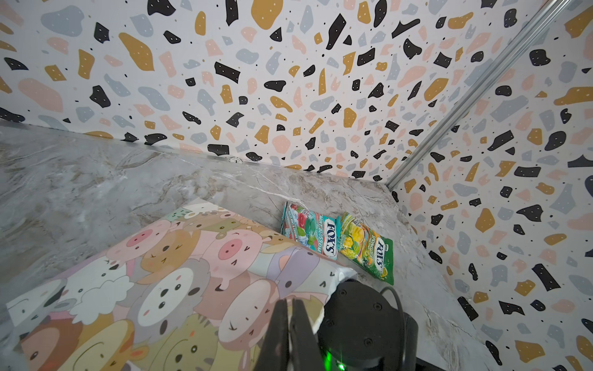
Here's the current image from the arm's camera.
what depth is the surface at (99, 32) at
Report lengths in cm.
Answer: 35.8 cm
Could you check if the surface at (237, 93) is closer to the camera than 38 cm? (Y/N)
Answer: N
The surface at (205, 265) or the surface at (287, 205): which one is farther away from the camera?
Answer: the surface at (287, 205)
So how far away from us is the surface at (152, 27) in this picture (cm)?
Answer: 36.9 cm
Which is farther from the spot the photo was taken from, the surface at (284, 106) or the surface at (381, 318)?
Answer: the surface at (284, 106)
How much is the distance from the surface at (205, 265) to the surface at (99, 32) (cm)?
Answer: 43.1 cm
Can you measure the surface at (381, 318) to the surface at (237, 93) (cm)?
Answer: 49.3 cm
